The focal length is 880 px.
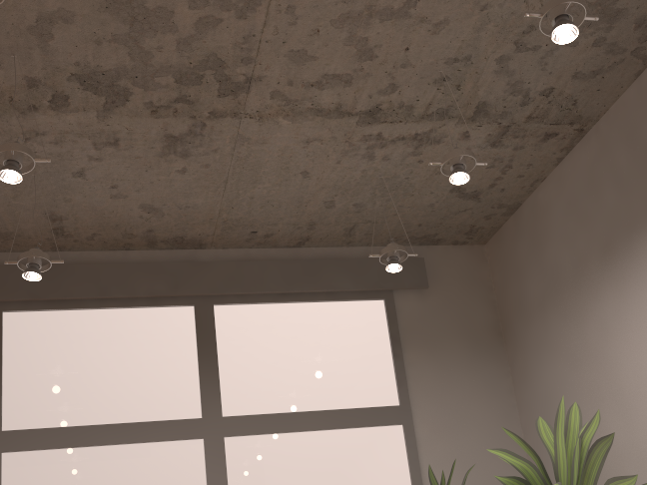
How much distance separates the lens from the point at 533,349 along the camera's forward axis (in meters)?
4.47

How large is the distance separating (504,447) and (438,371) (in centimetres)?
52

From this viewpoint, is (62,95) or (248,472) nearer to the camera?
(62,95)

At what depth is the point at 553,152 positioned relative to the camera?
4.11 m

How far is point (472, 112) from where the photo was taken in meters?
3.71

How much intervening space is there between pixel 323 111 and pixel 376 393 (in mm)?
1627

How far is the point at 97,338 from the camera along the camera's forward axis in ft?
14.1

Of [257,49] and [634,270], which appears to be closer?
[257,49]

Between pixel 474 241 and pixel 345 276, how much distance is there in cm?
80

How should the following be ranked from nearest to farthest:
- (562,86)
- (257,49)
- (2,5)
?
(2,5), (257,49), (562,86)

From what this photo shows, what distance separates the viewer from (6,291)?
427 cm

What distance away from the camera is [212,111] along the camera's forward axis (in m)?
3.48

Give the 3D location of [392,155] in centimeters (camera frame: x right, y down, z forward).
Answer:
(31, -39, 396)

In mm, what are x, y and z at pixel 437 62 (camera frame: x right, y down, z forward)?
(429, -672, 3353)

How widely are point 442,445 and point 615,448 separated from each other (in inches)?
38.7

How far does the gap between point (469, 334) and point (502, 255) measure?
0.47m

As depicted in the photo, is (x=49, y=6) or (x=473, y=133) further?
(x=473, y=133)

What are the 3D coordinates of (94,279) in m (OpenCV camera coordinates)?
(-1.14, 0.19, 4.39)

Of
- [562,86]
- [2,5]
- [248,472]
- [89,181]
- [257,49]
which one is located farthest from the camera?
[248,472]

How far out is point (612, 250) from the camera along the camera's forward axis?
3780mm

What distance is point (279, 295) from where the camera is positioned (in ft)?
15.1

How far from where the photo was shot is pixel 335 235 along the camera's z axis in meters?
4.67

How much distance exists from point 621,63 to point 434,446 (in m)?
2.08
